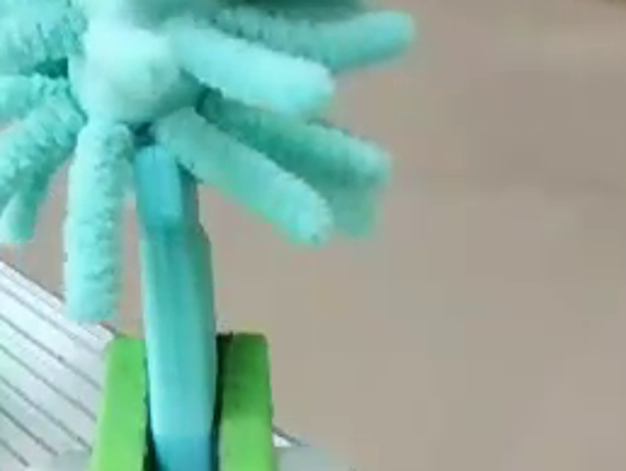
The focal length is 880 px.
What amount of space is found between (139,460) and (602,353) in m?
0.522

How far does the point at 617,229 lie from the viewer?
0.606 m

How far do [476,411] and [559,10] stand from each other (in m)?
0.320

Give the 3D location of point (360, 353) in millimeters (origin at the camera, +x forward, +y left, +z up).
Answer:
(658, -37, -88)

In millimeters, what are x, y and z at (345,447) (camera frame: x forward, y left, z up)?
(636, -27, -156)

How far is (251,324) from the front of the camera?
27.74 inches

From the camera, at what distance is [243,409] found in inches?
4.88

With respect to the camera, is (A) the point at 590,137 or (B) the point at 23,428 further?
(B) the point at 23,428

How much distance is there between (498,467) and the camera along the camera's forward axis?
588 mm

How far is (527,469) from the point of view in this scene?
578mm

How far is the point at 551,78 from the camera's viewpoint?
0.664 meters

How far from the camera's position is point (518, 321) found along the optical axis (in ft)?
2.022

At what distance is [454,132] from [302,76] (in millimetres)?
603

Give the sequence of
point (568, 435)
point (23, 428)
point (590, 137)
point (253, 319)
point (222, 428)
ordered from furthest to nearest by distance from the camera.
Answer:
point (23, 428) → point (253, 319) → point (590, 137) → point (568, 435) → point (222, 428)

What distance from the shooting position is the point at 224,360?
0.132m

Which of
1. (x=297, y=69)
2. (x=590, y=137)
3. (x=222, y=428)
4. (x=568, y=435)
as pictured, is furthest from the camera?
(x=590, y=137)

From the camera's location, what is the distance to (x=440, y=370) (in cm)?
62.8

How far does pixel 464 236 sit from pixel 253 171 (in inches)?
22.10

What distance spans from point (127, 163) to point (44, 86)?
0.64 inches

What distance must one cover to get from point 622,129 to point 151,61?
0.590 metres

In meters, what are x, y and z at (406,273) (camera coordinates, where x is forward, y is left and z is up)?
(0.663, -0.071, -0.029)

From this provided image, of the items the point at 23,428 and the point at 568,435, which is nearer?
the point at 568,435

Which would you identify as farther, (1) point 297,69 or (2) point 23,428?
(2) point 23,428
